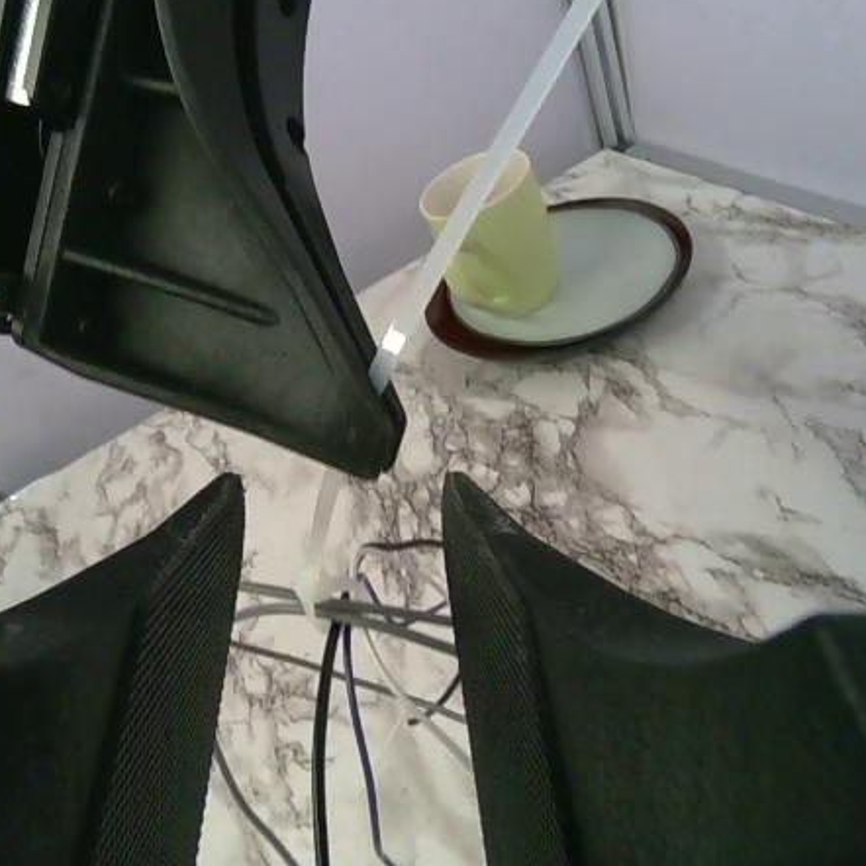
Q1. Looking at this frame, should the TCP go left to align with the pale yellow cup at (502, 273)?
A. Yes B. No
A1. B

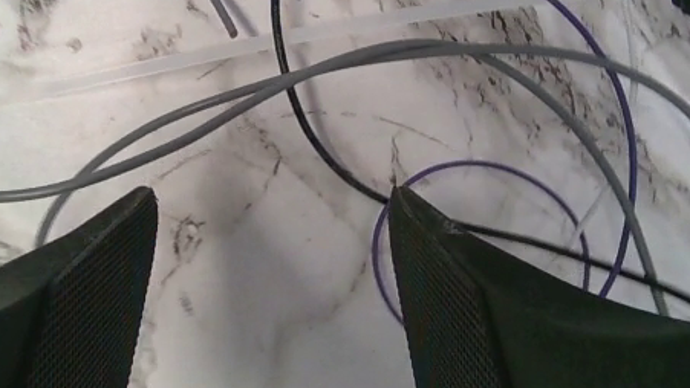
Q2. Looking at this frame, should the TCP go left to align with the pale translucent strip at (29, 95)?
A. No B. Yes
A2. B

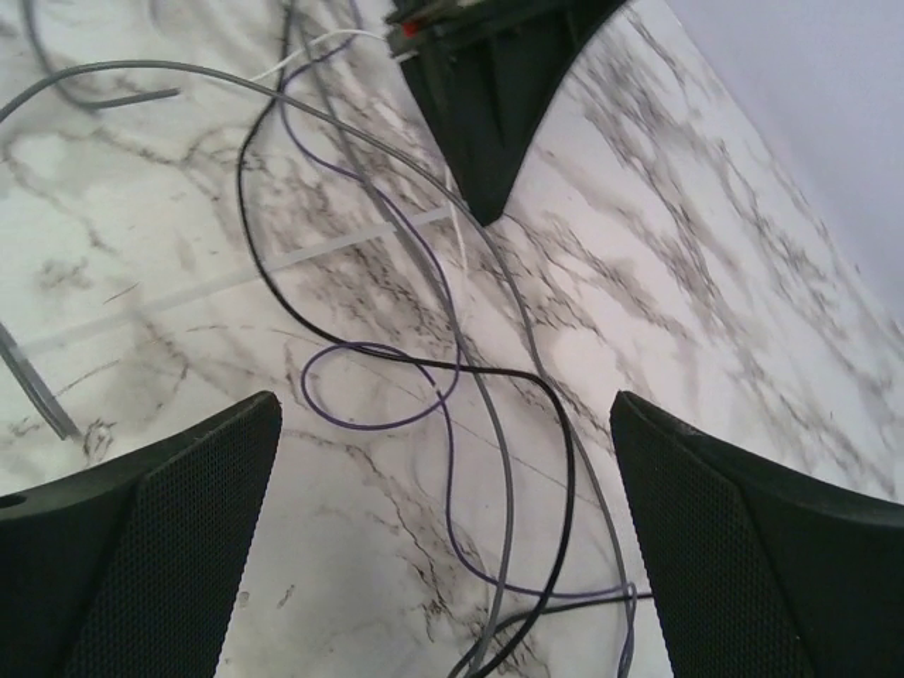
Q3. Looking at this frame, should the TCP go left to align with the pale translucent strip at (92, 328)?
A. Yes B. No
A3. A

